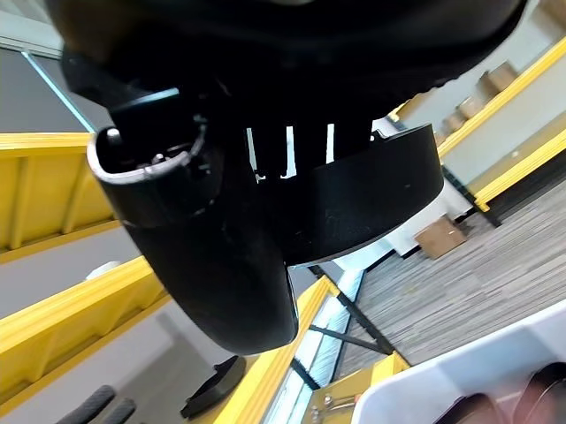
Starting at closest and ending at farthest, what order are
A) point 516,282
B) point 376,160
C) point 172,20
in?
1. point 172,20
2. point 376,160
3. point 516,282

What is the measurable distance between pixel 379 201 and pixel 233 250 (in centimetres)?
5.0

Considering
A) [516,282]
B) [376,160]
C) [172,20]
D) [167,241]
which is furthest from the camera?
[516,282]

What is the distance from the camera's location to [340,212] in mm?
83

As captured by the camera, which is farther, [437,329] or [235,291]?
[437,329]

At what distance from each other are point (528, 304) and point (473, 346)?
1.017 m

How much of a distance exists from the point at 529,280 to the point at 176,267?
1570 millimetres

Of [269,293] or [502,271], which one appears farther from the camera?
[502,271]

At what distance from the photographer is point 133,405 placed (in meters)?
0.226

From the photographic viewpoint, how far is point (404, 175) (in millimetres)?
90

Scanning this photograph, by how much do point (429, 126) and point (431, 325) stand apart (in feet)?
5.428

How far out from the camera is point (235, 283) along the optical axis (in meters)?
0.069

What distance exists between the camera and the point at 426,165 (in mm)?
95

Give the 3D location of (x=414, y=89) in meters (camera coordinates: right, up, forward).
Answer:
(0.031, 0.030, 0.062)

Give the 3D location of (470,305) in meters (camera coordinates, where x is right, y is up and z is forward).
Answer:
(0.943, -0.433, 1.331)

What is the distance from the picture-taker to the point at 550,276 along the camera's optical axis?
42.37 inches

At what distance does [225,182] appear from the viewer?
2.37 inches

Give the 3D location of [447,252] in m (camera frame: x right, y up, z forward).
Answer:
(1.166, -0.235, 1.870)

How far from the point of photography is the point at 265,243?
0.230ft

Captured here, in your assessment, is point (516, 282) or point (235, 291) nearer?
point (235, 291)

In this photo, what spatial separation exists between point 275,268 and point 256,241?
0.036 feet

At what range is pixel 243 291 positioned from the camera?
7.0cm

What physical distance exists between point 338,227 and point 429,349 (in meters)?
1.548
